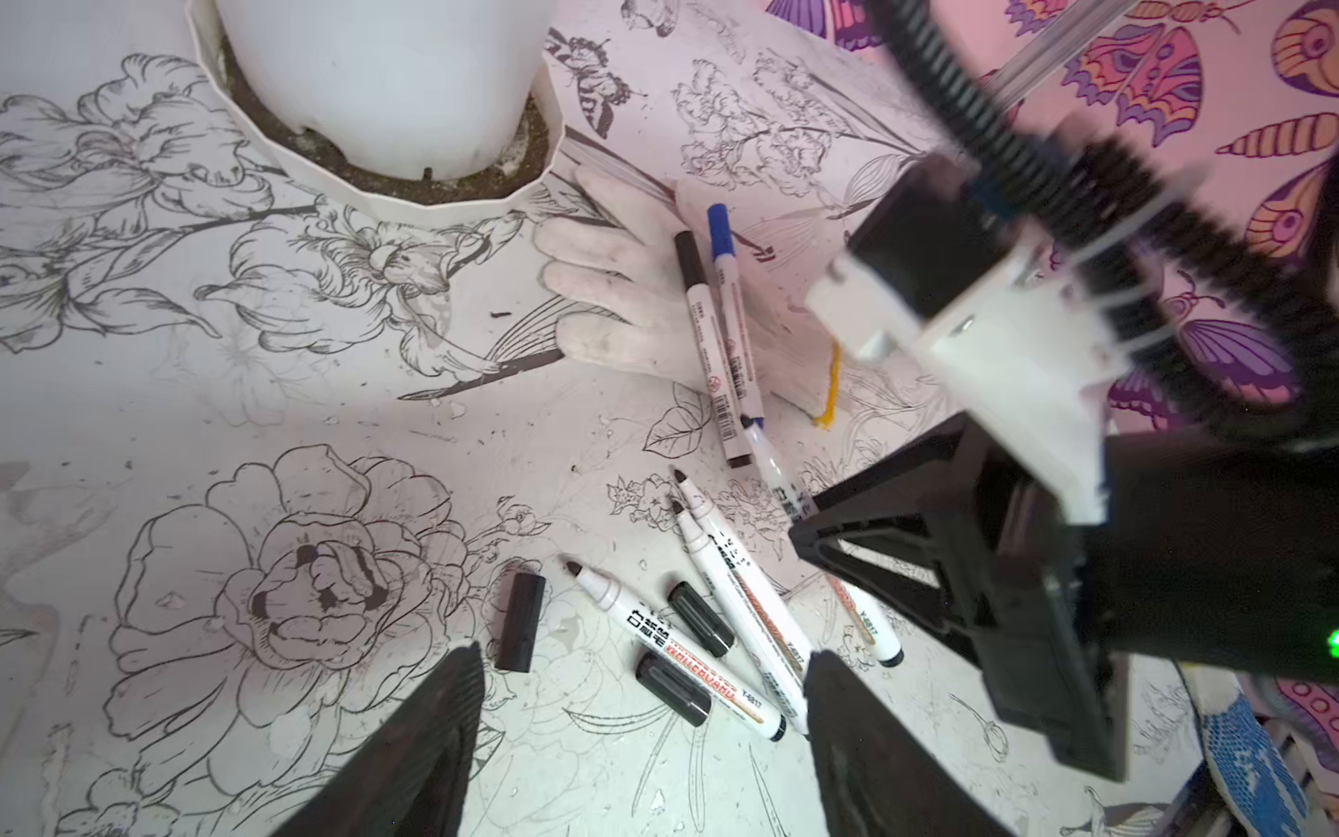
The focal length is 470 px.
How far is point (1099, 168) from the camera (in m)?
0.100
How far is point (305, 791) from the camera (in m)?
0.154
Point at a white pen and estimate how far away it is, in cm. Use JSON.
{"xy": [616, 600], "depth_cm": 20.6}
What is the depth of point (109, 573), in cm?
15.0
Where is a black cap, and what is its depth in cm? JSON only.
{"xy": [699, 617], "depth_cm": 22.2}
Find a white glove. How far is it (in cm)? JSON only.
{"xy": [648, 344], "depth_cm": 26.7}
